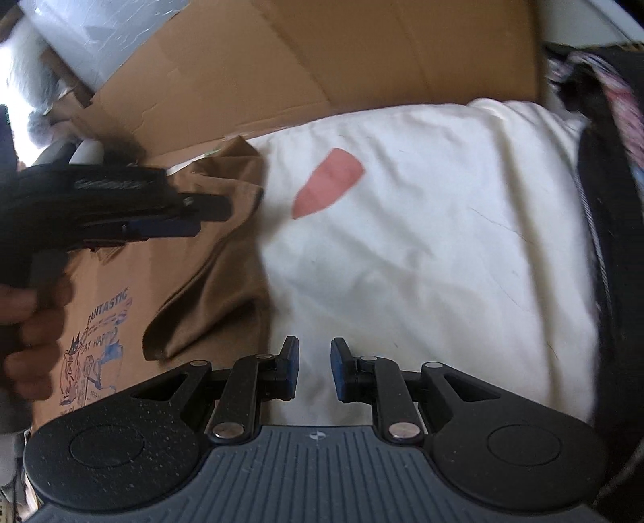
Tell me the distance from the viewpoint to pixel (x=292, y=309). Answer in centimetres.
roughly 20.6 cm
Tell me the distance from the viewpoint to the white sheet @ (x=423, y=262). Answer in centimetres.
roughly 18.0 cm
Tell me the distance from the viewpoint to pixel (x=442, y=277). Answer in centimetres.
roughly 16.9 cm
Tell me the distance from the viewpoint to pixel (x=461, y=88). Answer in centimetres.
roughly 23.6 cm
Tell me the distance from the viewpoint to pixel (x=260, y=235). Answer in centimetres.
roughly 25.4 cm
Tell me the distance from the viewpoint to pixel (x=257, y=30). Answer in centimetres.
roughly 25.5 cm
